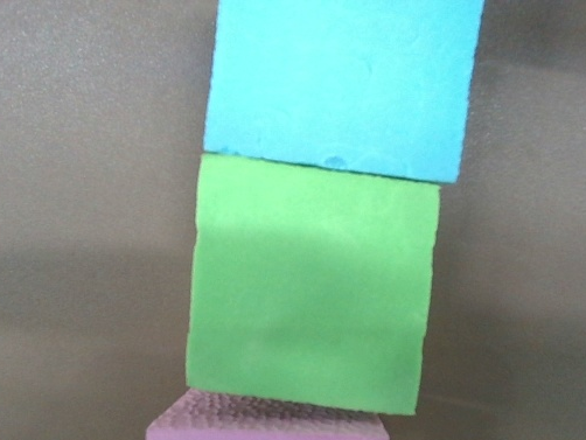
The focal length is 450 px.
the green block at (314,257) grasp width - 5.5 cm
